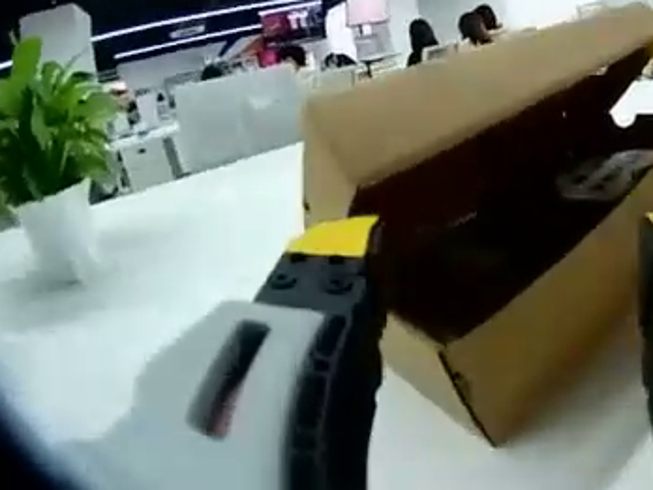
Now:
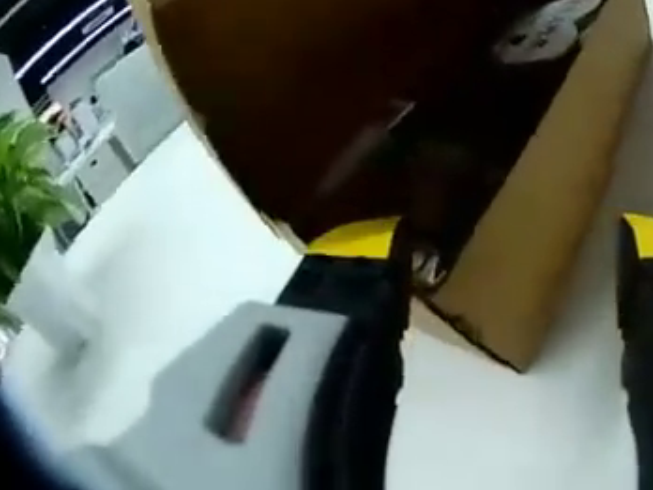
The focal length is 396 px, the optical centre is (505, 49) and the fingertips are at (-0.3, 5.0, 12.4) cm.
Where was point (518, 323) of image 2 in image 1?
[508, 401]
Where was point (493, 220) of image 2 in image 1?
[506, 316]
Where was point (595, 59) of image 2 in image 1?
[638, 207]
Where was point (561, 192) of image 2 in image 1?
[577, 309]
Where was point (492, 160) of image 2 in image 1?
[521, 270]
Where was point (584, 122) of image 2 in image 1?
[615, 257]
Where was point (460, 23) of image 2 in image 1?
[533, 154]
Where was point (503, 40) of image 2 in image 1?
[567, 176]
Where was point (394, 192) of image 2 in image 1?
[431, 278]
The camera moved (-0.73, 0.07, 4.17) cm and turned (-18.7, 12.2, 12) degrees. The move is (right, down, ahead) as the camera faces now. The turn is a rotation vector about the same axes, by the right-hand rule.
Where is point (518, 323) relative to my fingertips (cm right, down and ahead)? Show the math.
Same point in image 1: (508, 401)
Lens distortion: too large to triangulate
Estimated depth ≈ 13.9 cm
Right of the camera ≈ 0.6 cm
Down from the camera ≈ 11.7 cm
Offset = (right, down, depth) − fingertips = (0.6, 11.7, 13.9) − (-0.3, 5.0, 12.4) = (0.9, 6.7, 1.5) cm
Between the fingers? no
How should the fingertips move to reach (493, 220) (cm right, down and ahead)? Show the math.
Same point in image 1: (506, 316)
Lens distortion: too large to triangulate
Estimated depth ≈ 12.7 cm
Right of the camera ≈ -0.4 cm
Down from the camera ≈ 5.9 cm
Offset = (right, down, depth) − fingertips = (-0.4, 5.9, 12.7) − (-0.3, 5.0, 12.4) = (-0.1, 0.9, 0.3) cm
Between the fingers? yes
